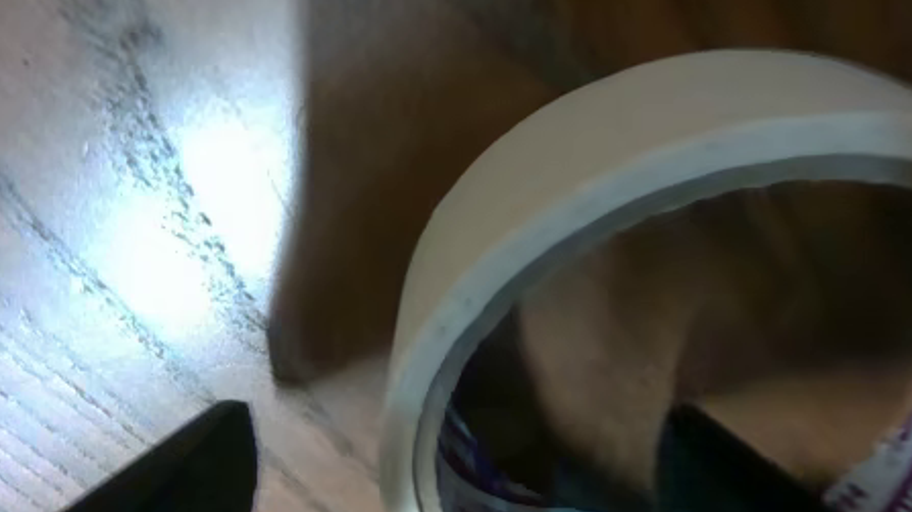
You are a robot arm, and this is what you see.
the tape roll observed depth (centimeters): 6
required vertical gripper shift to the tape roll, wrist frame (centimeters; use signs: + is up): +5
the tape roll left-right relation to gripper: right
